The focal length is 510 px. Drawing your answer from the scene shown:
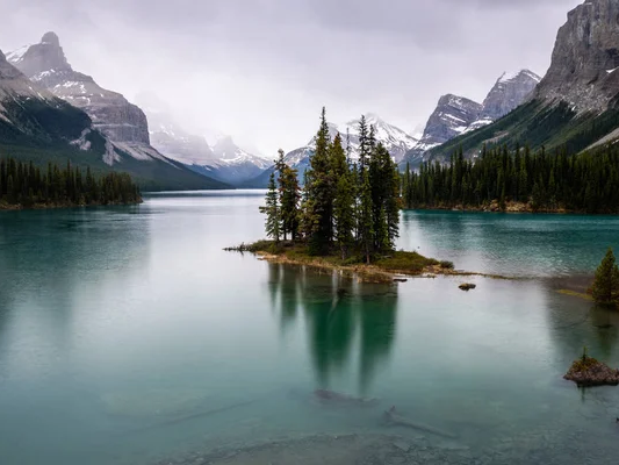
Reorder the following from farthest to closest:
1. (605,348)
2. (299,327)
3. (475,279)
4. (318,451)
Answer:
1. (475,279)
2. (299,327)
3. (605,348)
4. (318,451)

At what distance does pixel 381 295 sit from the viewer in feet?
167

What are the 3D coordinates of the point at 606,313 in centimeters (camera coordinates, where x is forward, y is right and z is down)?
(4204, 2493, 676)

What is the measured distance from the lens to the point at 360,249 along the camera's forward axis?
72.0 metres

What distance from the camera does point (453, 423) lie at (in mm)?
23620

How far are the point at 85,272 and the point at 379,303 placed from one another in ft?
129

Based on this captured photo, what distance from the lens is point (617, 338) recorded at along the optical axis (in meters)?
35.4

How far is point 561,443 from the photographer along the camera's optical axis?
21.8 meters

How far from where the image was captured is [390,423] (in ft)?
77.7

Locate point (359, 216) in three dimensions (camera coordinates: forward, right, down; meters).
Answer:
(66.71, 6.61, -2.07)

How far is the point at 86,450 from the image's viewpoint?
21.8 m

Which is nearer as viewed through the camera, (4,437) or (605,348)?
(4,437)

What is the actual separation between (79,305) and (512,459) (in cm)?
4076

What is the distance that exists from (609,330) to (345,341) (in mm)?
19598

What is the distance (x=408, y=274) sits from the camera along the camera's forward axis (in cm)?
6186

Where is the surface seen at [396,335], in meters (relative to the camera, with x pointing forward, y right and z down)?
(38.61, 6.67, 7.85)

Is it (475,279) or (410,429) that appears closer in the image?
(410,429)

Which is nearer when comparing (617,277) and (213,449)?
(213,449)

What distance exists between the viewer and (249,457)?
68.3 feet

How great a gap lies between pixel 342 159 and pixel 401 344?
4153 centimetres

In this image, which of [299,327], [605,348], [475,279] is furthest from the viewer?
[475,279]

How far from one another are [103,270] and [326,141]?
36.5m

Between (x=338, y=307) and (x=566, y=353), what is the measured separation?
19.6 m
